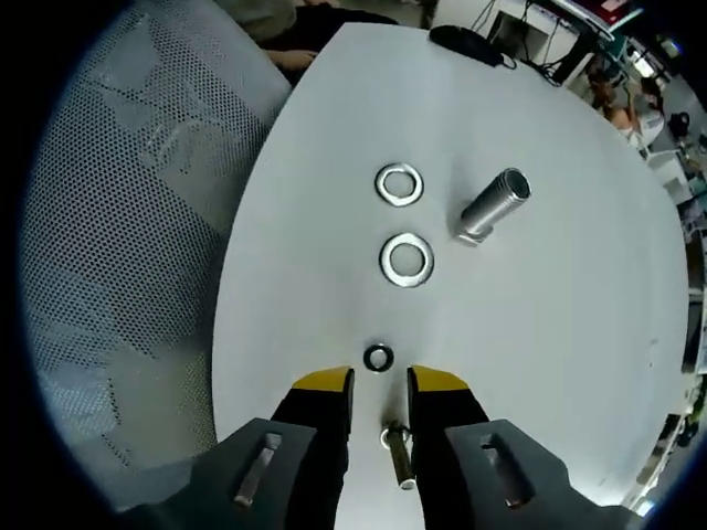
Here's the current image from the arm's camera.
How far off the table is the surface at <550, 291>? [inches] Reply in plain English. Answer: The surface at <550, 291> is 0.0 inches above the table.
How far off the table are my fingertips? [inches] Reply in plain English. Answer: The tool tip's height over the table is 0.6 inches.
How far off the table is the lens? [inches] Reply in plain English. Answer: The lens's height over the table is 5.9 inches.
